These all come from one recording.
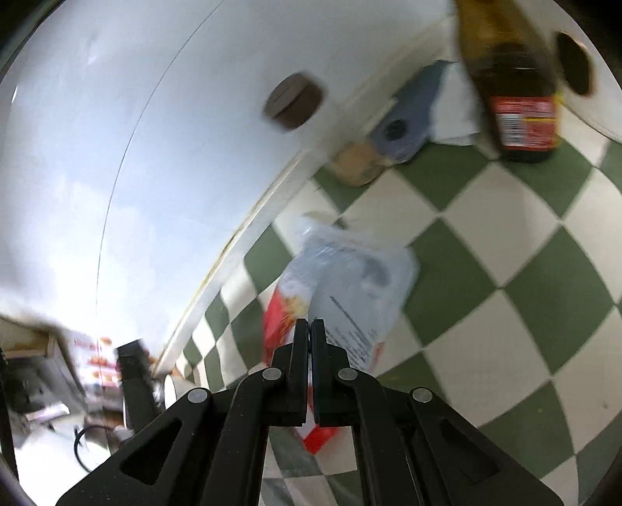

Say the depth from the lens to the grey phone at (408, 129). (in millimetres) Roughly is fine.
204 mm

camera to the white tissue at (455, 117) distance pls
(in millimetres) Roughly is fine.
161 mm

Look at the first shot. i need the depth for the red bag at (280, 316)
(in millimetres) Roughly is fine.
265 mm

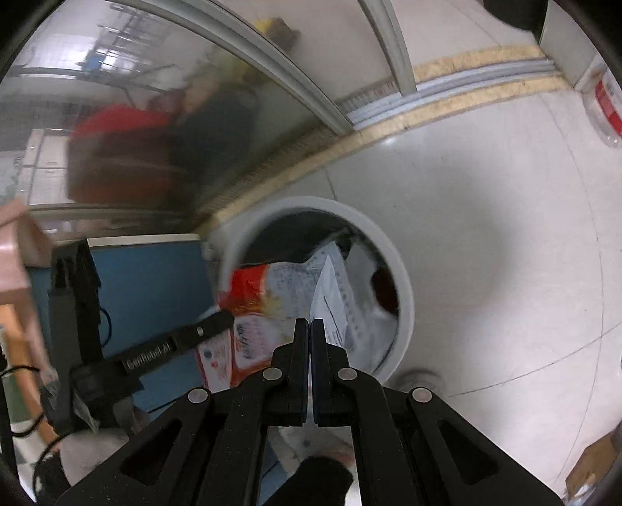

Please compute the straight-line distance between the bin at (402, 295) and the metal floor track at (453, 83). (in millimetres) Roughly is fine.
507 mm

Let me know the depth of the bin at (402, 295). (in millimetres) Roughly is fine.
202 mm

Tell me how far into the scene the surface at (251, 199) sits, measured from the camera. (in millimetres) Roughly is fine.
617 mm

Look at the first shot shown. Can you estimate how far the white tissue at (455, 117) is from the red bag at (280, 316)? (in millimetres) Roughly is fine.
276 mm

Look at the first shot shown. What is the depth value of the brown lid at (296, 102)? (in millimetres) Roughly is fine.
139 mm

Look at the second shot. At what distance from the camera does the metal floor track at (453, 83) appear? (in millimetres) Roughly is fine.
343 mm

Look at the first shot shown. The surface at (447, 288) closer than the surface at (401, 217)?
yes

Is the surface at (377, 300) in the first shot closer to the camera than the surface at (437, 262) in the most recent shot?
yes

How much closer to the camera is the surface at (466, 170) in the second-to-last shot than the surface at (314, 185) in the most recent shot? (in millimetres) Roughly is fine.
374 mm

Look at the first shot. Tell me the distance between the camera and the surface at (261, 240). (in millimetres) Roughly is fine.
320 mm

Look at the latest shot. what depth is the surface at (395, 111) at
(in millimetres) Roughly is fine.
420 mm

